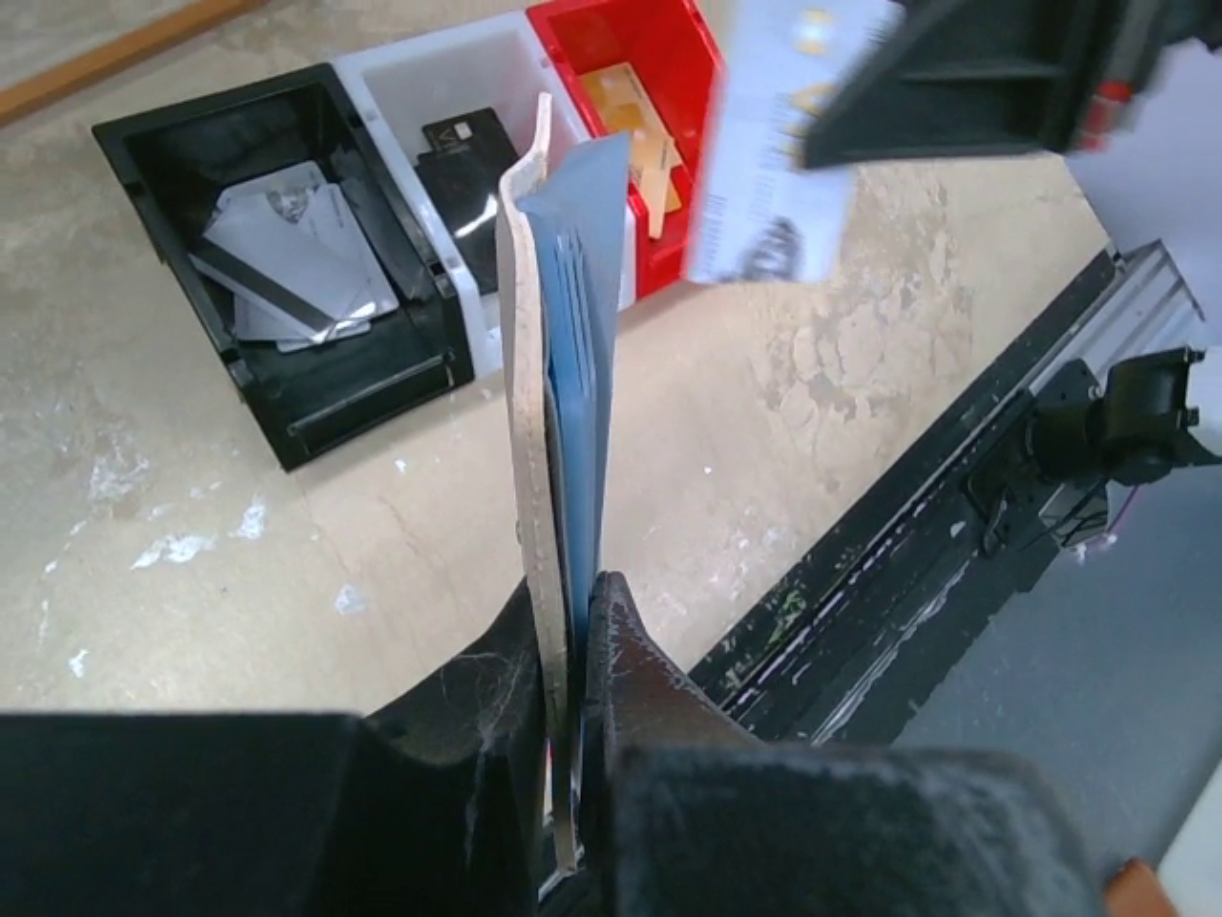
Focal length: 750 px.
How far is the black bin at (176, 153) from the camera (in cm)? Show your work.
Physical span ≈ 11.9 cm
Edge pixels: (191, 305), (398, 189)
Span in pixels = √((398 - 191)² + (305 - 189)²) = 237 px
Depth = focal length · physical span / span in pixels = 750 · 11.9 / 237 = 37.7 cm
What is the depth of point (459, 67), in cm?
44.1
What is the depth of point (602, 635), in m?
0.112
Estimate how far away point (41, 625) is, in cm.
37.5
